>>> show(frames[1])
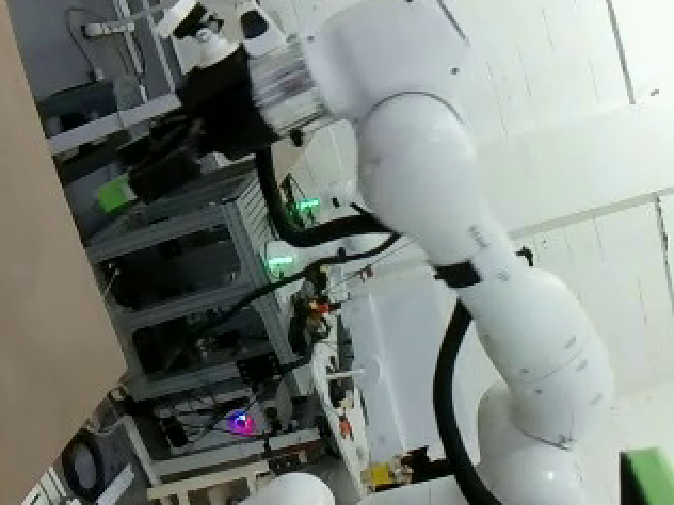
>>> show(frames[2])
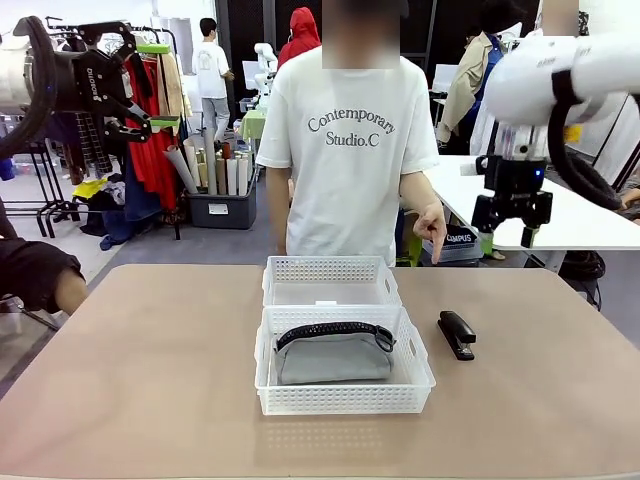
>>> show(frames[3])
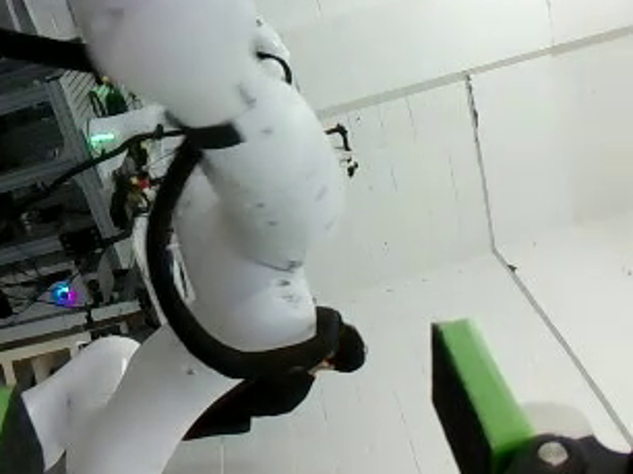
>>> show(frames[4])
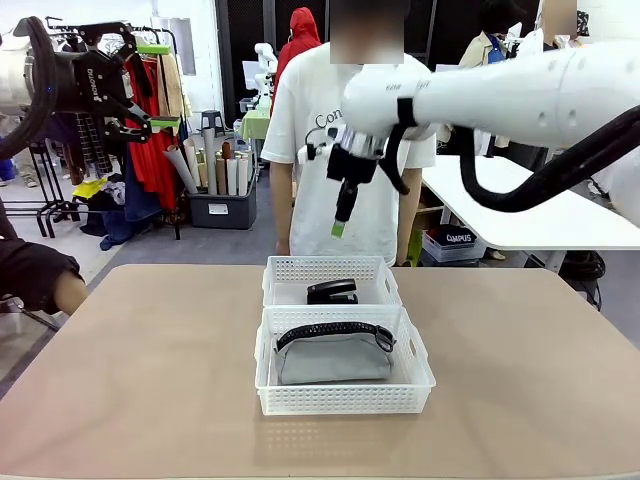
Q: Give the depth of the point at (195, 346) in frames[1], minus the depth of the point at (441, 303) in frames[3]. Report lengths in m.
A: -1.8 m.
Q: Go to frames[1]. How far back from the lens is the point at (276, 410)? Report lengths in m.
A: 2.9 m.
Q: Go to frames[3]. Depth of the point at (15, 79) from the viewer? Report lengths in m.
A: 2.4 m.
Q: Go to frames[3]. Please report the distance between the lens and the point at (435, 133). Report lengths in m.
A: 4.6 m.
